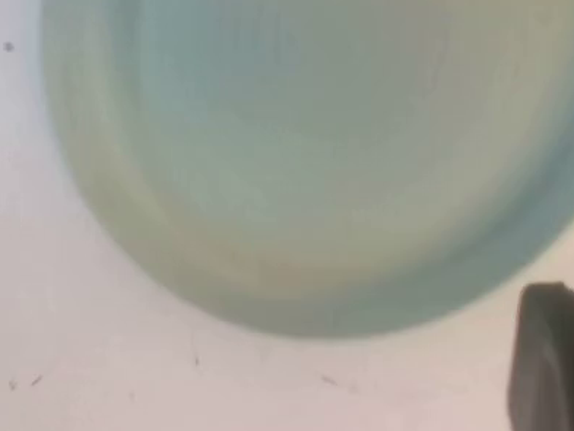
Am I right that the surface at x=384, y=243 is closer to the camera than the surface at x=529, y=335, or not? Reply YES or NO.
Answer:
NO
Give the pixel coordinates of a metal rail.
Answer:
I can't answer that: there isn't a metal rail in the photo.
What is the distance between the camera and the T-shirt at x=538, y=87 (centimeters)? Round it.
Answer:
I can't tell, because I don't see any T-shirt.
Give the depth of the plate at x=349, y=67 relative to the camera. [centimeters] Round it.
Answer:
Close to 28 cm.
